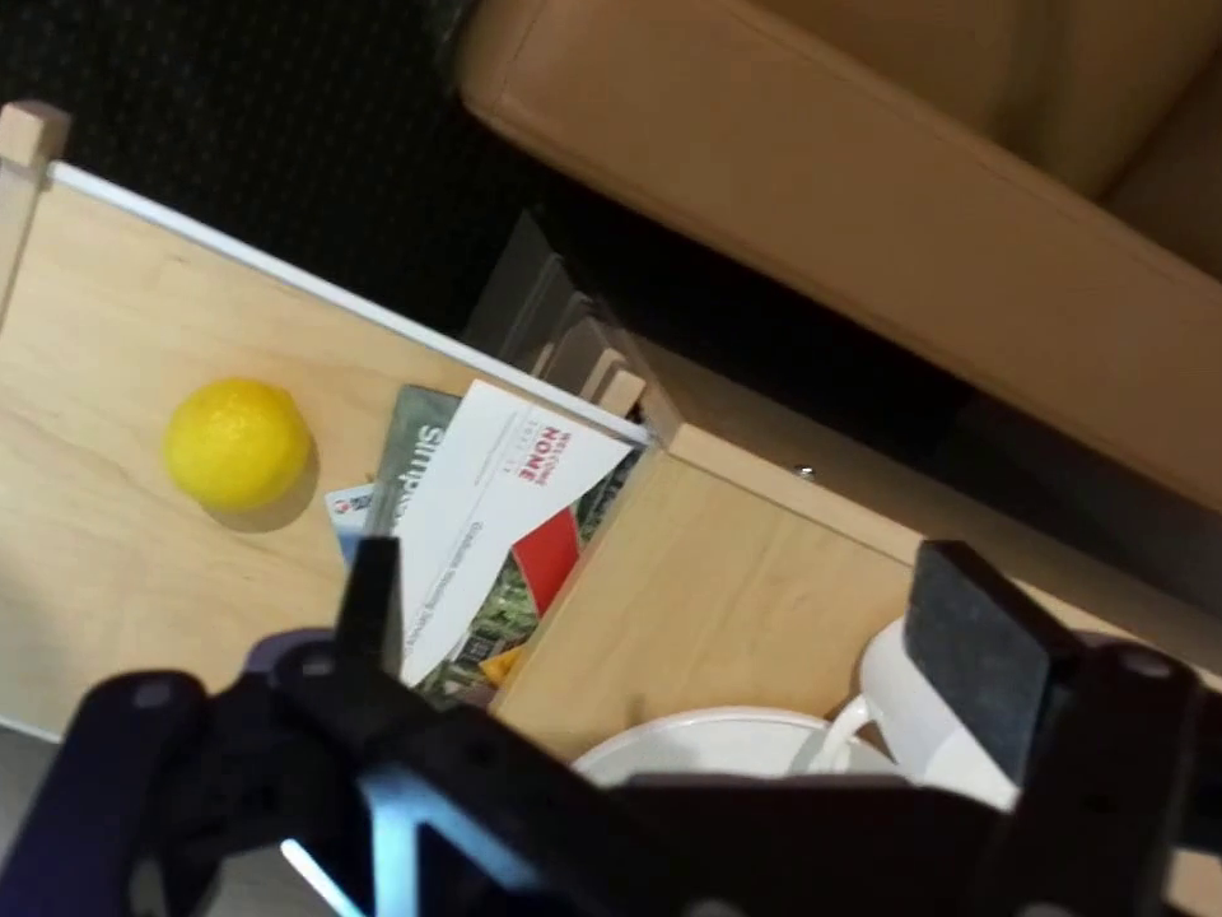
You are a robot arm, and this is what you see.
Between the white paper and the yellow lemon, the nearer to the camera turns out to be the yellow lemon.
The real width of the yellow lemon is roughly 7 centimeters.
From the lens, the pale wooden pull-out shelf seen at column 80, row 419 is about 51 centimeters away.
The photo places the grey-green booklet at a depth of 52 centimeters.
